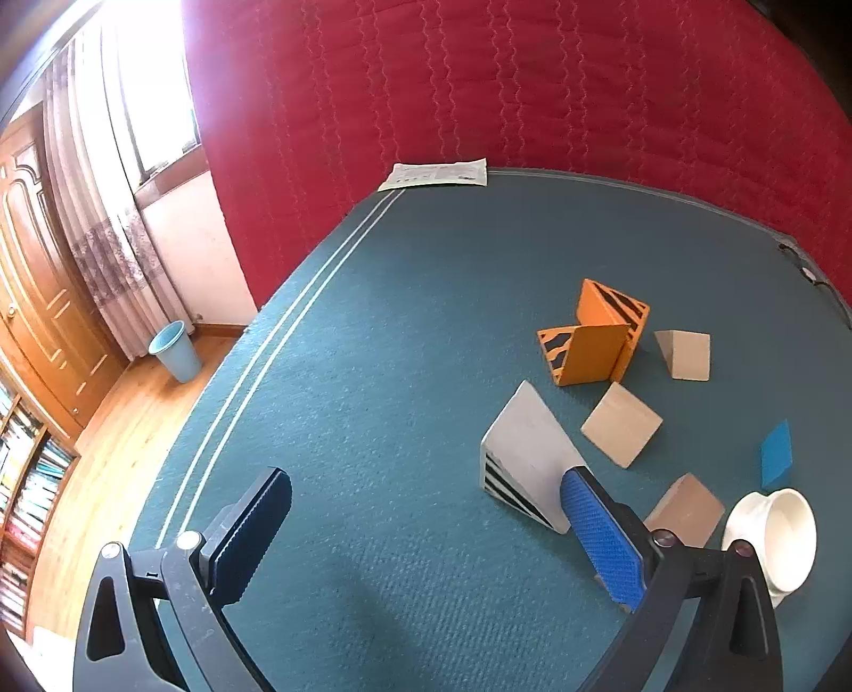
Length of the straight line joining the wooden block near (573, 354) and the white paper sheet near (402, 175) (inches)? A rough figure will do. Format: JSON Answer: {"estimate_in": 16}
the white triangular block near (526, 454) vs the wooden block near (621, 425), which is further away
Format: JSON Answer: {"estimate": "wooden block"}
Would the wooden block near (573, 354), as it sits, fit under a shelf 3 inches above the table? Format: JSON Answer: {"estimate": true}
